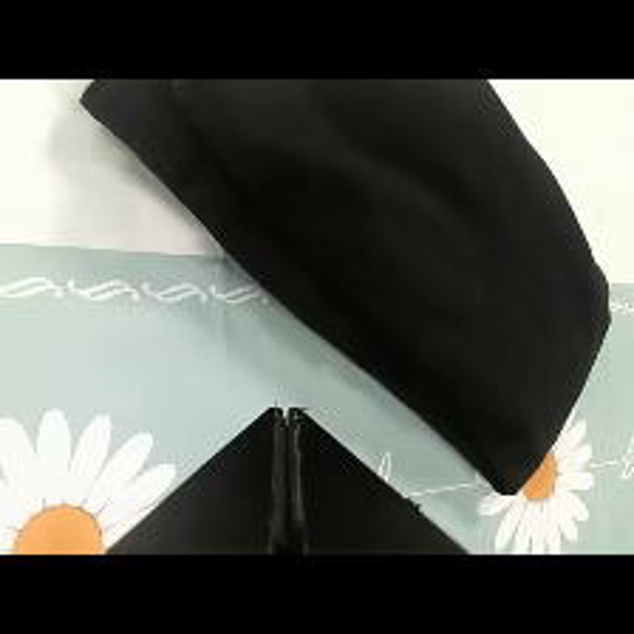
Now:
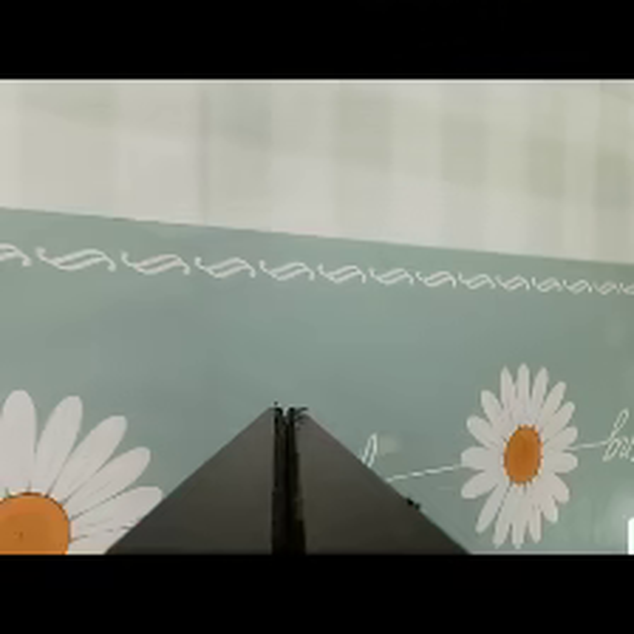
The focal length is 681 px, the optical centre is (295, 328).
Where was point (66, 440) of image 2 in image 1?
[97, 456]
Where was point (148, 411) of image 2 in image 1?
[172, 429]
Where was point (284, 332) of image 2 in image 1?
[297, 355]
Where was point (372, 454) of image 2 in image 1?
[386, 472]
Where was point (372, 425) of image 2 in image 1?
[386, 445]
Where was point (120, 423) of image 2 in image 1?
[146, 439]
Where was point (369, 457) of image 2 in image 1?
[383, 475]
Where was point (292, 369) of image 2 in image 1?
[306, 389]
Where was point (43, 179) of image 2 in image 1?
[73, 220]
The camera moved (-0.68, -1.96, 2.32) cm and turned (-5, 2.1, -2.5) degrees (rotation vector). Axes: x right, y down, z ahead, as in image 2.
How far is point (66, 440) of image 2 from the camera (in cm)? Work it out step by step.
In image 1: (97, 456)
Lens distortion: small
Corrected for the turn = (97, 456) rotated by (5, -2.1, 2.5) degrees = (68, 387)
Shift in y = 387 - 440 = -53 px
Pixels from centre = 387 - 328 = 59 px
Depth = (focal length × move down - pixels from centre × move ahead) / shift = (681 × (-1.96) - 59 × 2.32) / (-53) = (-1334.76 - 136.88) / (-53) = -1471.64 / (-53) = 27.8 cm
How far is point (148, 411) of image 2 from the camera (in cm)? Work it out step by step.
In image 1: (172, 429)
Lens distortion: small
Corrected for the turn = (172, 429) rotated by (5, -2.1, 2.5) degrees = (144, 363)
Shift in y = 363 - 411 = -48 px
Pixels from centre = 363 - 328 = 35 px
Depth = (focal length × move down - pixels from centre × move ahead) / shift = (681 × (-1.96) - 35 × 2.32) / (-48) = (-1334.76 - 81.2) / (-48) = -1415.96 / (-48) = 29.5 cm
